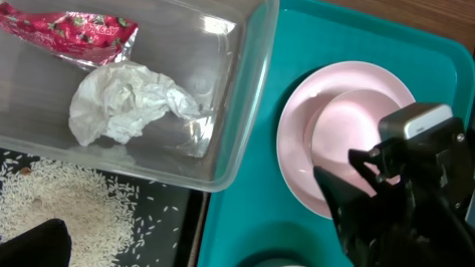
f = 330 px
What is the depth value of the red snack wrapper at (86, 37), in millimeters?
326 mm
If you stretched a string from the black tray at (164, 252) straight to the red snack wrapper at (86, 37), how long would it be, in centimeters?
24.6 cm
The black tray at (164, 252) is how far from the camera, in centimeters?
36.7 cm
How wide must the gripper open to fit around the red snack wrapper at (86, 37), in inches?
1.6 in
